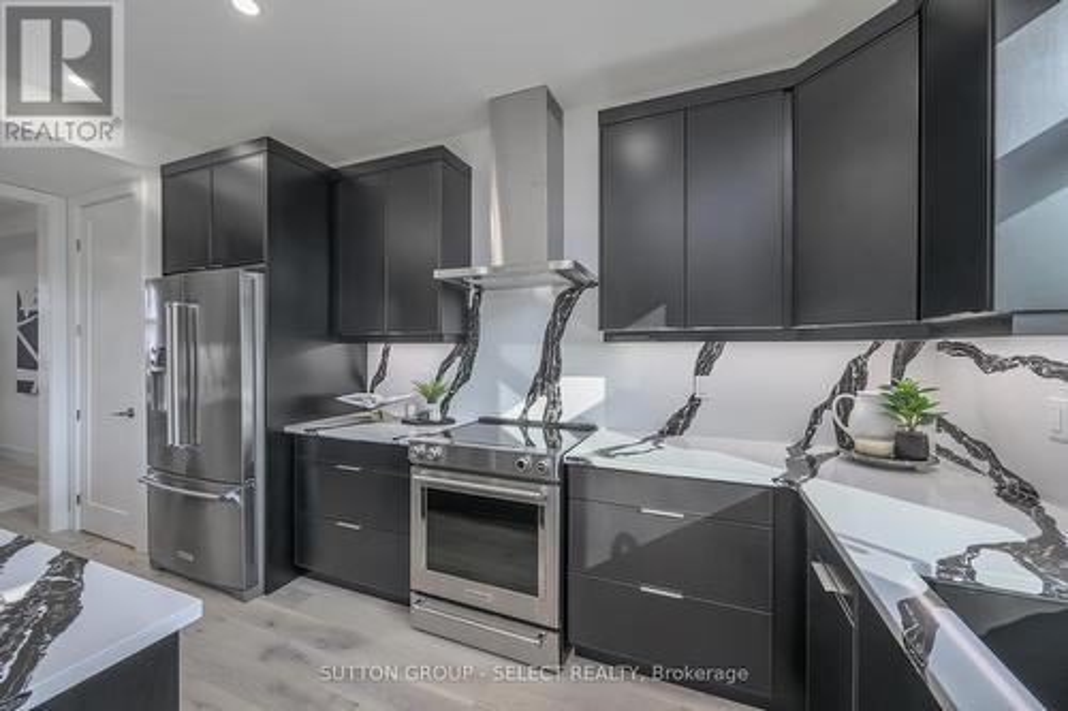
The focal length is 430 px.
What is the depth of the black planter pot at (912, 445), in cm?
166.8
